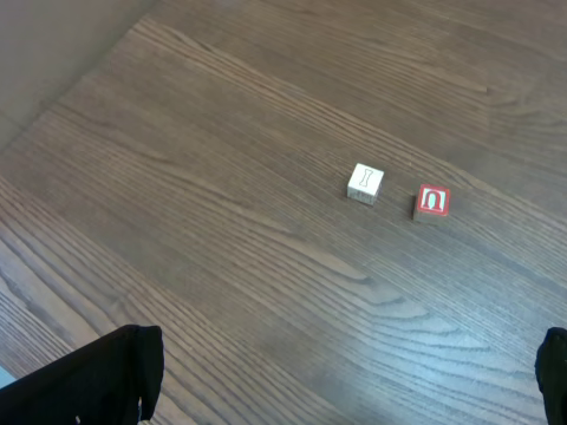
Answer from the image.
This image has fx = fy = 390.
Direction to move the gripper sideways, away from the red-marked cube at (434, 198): left.
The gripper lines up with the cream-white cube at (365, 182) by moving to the right.
